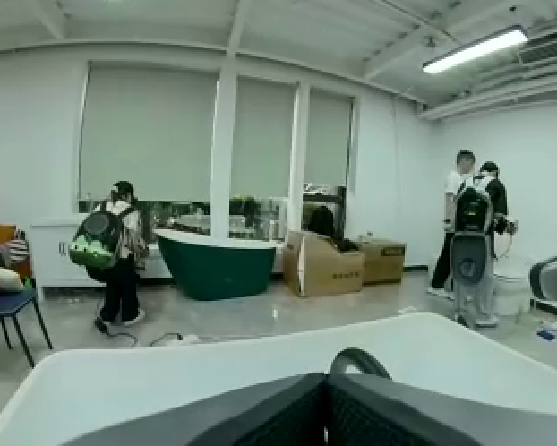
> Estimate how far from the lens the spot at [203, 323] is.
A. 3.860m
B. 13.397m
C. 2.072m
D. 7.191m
C
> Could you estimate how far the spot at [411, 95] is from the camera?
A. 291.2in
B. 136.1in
B
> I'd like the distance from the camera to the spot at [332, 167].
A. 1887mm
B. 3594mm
B
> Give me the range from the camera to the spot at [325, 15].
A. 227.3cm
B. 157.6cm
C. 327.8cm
A
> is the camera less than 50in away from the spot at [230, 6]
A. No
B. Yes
A
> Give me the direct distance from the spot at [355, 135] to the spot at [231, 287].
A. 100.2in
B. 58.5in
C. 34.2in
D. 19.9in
A
